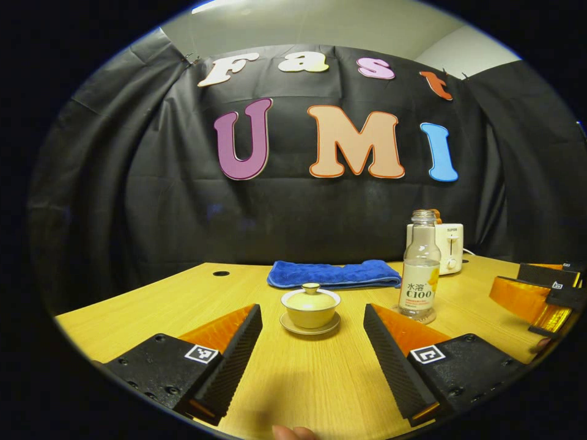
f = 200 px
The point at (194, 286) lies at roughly 451 millimeters from the camera.
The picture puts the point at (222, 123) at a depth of 656 millimeters.
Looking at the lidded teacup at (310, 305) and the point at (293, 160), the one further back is the point at (293, 160).
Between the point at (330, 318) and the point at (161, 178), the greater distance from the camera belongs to the point at (161, 178).
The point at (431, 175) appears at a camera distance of 602 millimeters.
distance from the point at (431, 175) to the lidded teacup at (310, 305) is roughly 709 millimeters
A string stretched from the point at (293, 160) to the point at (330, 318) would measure 566 millimeters.
